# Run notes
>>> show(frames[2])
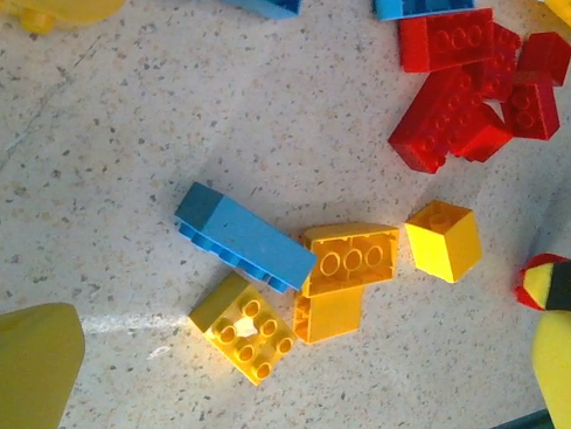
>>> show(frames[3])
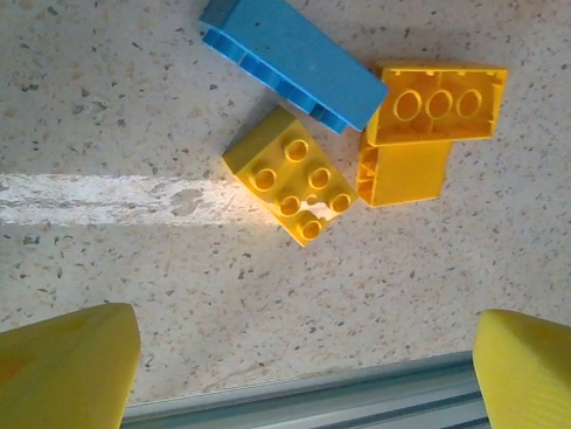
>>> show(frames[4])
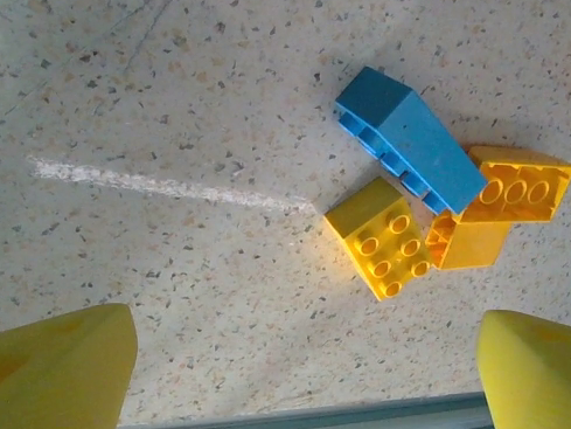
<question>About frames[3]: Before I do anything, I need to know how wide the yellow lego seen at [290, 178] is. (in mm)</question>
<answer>31mm.</answer>
